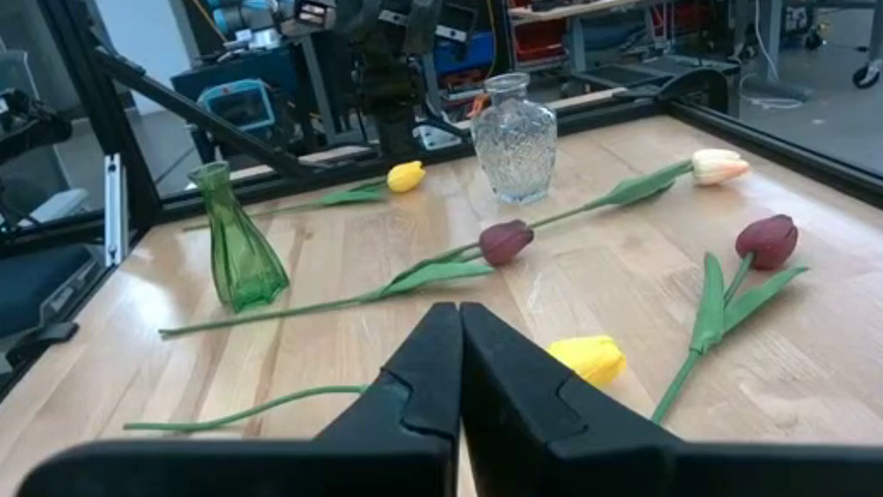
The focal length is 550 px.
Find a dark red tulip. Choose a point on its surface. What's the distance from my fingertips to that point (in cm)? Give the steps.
Where the fingertips would meet: at (462, 321), depth ≈ 10.9 cm
Dark red tulip: at (503, 240), depth ≈ 47.0 cm
Ahead = object depth - fingertip depth = 47.0 - 10.9 = 36.1 cm
Right of the fingertips ≈ 7.0 cm
Down from the fingertips ≈ -0.7 cm
Straight-line distance = √(ahead² + right² + down²) = √(36.1² + 7.0² + (-0.7)²) = 36.8 cm
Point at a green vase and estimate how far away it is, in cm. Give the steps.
Pixel: (247, 273)
Opposite edges: (194, 170), (261, 303)
Apparent size = √((261 - 194)² + (303 - 170)²) = 149 px
Actual size ≈ 13.2 cm
Depth = focal length × actual size / apparent size = 550 × 13.2 / 149 = 48.7 cm
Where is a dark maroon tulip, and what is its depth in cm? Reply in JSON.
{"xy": [770, 235], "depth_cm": 38.8}
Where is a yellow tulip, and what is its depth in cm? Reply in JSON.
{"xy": [590, 353], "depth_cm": 30.7}
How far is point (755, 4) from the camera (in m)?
3.402
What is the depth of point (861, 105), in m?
2.908
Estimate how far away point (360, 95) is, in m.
0.712
